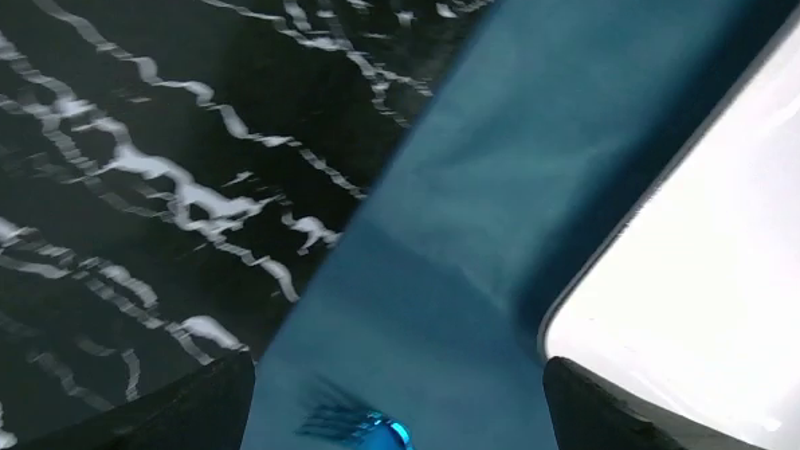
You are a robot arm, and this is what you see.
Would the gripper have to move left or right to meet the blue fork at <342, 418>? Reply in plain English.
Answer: Compared with the jaws, the blue fork at <342, 418> is off to the left.
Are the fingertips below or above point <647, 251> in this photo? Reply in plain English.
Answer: In the photo, the fingertips are below point <647, 251>.
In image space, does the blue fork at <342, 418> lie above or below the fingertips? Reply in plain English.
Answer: In the photo, the blue fork at <342, 418> is below the fingertips.
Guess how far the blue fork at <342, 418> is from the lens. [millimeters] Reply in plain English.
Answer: The blue fork at <342, 418> is at a depth of 257 millimeters.
